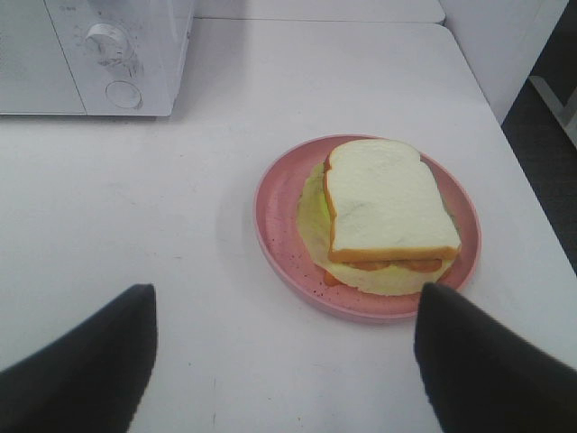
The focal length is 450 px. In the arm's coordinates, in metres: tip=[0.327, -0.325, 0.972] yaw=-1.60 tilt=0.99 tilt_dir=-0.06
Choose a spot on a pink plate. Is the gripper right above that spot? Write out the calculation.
Pink plate: at (275, 212)
Spot straight below the gripper: below the picture
Offset right in the picture: about 0.004 m
Offset up in the picture: about 0.202 m
Picture right, in the arm's axes = (cos(yaw), sin(yaw)) = (cos(-1.60), sin(-1.60)) = (-0.029, -1.000)
Picture up, in the arm's axes = (-sin(yaw), cos(yaw)) = (1.000, -0.029)
Move = offset right * picture right + offset up * picture up = 0.004 * (-0.029, -1.000) + 0.202 * (1.000, -0.029) = (0.202, -0.010) m
New position = tip + move = (0.327, -0.325) + (0.202, -0.010) = (0.529, -0.335) m
Distance to move = sqrt(0.202^2 + (-0.010)^2) = 0.202 m
Lined up (within 0.02 m)? 0.202 >= 0.02, so no
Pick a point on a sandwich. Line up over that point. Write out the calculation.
Sandwich: at (388, 203)
Spot straight below the gripper: below the picture
Offset right in the picture: about 0.102 m
Offset up in the picture: about 0.181 m
Picture right, in the arm's axes = (cos(yaw), sin(yaw)) = (cos(-1.60), sin(-1.60)) = (-0.029, -1.000)
Picture up, in the arm's axes = (-sin(yaw), cos(yaw)) = (1.000, -0.029)
Move = offset right * picture right + offset up * picture up = 0.102 * (-0.029, -1.000) + 0.181 * (1.000, -0.029) = (0.178, -0.107) m
New position = tip + move = (0.327, -0.325) + (0.178, -0.107) = (0.505, -0.432) m
Distance to move = sqrt(0.178^2 + (-0.107)^2) = 0.208 m
Already lined up (within 0.02 m)? 0.208 >= 0.02, so no
